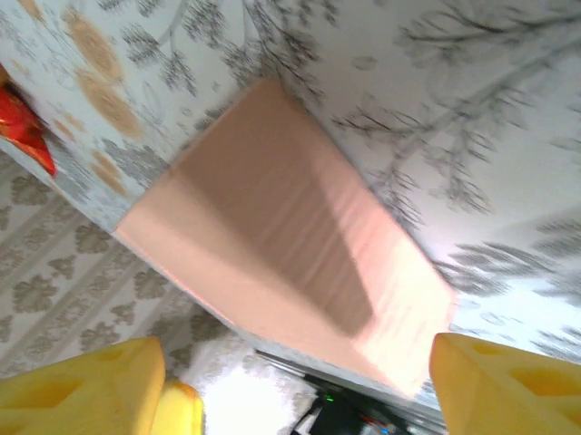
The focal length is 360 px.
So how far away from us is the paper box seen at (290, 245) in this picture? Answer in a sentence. The distance between the camera and the paper box seen at (290, 245) comes out to 0.096 m.
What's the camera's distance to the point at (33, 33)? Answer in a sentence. The distance between the lens and the point at (33, 33) is 0.170 m.
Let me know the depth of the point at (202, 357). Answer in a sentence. The estimated depth of the point at (202, 357) from the camera is 0.716 m.
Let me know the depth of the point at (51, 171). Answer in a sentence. The point at (51, 171) sits 0.308 m from the camera.
